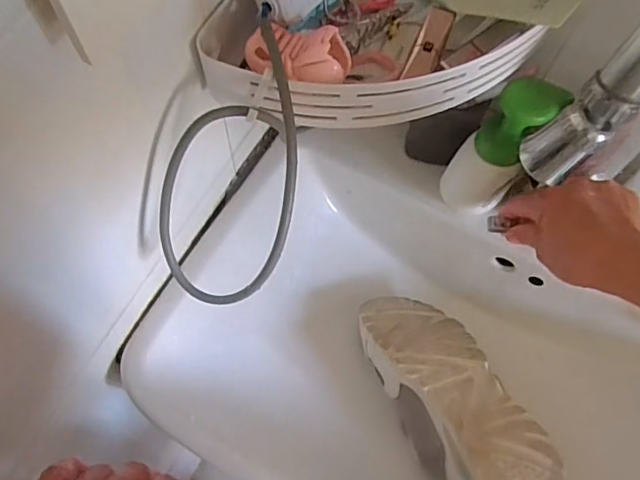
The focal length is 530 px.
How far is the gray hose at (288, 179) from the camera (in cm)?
40.9
